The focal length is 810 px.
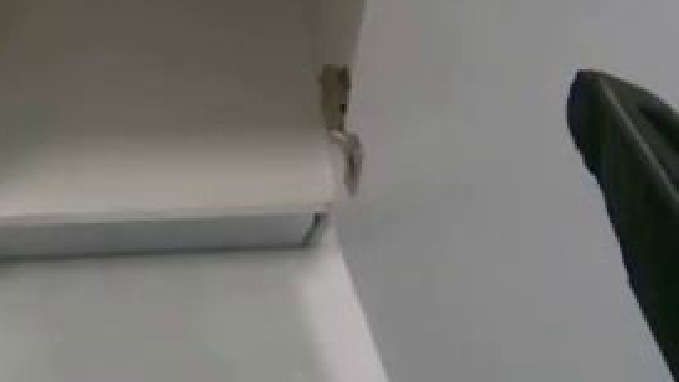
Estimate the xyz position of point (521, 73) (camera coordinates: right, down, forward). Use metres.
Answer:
(0.079, -0.053, 0.370)

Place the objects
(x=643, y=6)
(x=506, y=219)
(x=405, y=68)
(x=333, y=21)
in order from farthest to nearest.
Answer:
(x=333, y=21) → (x=405, y=68) → (x=506, y=219) → (x=643, y=6)

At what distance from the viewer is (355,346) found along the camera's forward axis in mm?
753

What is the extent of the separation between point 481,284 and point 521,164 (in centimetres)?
9.3

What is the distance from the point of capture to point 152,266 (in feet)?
2.530

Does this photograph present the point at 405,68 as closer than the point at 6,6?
Yes

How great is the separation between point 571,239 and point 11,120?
54.0 cm

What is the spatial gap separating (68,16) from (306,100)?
25.8 cm

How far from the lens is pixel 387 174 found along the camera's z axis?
0.576 meters

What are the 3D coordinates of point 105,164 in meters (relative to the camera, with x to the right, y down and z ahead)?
(-0.208, -0.022, 0.700)

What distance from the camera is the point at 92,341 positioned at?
72.6cm

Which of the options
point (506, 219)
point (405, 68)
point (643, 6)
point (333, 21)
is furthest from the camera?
point (333, 21)

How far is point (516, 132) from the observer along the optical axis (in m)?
0.387

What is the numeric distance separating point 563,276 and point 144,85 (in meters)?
0.486

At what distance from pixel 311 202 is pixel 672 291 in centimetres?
61.1

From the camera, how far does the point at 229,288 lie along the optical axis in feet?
2.515

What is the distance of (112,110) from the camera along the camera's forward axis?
2.402 feet

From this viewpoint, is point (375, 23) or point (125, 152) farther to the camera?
point (125, 152)

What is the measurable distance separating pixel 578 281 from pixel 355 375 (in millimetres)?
400

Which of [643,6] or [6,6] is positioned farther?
[6,6]

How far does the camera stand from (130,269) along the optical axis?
2.516 ft

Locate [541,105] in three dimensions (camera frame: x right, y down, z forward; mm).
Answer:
(84, -37, 359)

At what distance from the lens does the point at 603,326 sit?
0.357m
